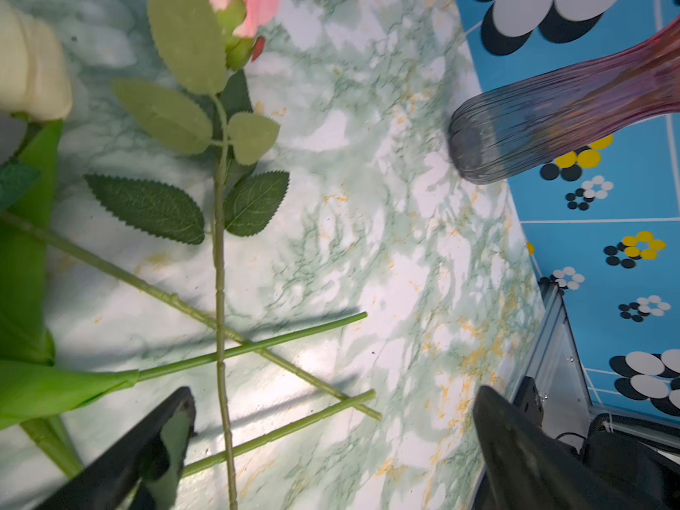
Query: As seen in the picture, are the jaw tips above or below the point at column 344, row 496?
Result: In the picture, the jaw tips are above the point at column 344, row 496.
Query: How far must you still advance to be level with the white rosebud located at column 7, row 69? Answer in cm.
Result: Projected onto the approach axis, the distance from the fingertips to the white rosebud located at column 7, row 69 comes to 6.0 centimeters.
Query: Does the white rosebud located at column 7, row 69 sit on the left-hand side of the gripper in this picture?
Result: Yes.
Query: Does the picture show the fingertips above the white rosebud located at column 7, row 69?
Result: No.
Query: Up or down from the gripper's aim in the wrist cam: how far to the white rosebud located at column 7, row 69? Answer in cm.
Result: In end-effector coordinates, the vertical delta from the gripper's pointing axis to the white rosebud located at column 7, row 69 is 9.3 centimeters up.
